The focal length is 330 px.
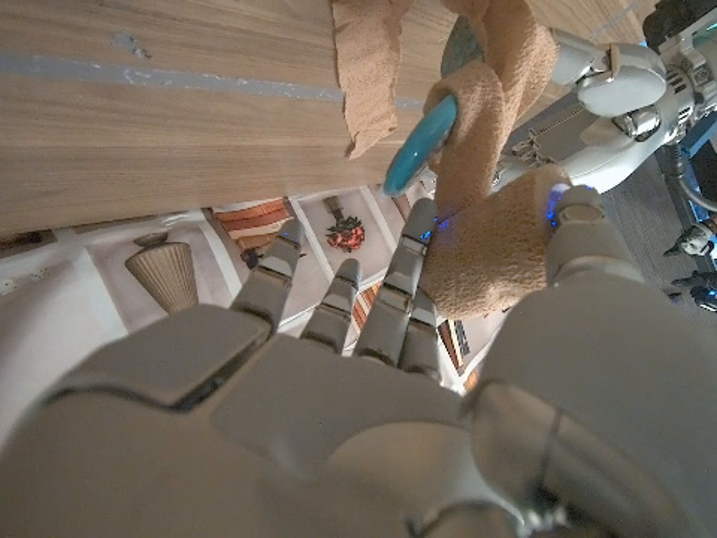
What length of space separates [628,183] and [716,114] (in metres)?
1.814

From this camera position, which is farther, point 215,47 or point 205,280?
point 205,280

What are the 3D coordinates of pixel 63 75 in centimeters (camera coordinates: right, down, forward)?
(-20.3, -12.4, 26.6)

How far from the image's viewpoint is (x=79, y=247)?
0.453m

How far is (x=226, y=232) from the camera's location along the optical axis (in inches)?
22.09

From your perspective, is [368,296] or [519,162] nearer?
[519,162]

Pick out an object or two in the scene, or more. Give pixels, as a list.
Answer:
- adhesive wrap (492, 165)

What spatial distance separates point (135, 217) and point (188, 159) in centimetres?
14.2

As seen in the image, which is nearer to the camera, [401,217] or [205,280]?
[205,280]

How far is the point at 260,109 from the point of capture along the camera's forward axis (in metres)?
0.381

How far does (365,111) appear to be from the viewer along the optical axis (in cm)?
45.9

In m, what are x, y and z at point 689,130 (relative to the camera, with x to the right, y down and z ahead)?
(0.251, -0.097, 0.224)

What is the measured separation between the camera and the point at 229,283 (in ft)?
1.766

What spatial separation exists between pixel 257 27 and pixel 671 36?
30.9cm

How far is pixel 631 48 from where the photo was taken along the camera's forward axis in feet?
0.587

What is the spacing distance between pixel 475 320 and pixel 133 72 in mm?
787

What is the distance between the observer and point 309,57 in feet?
1.096

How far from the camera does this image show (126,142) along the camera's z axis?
0.353m
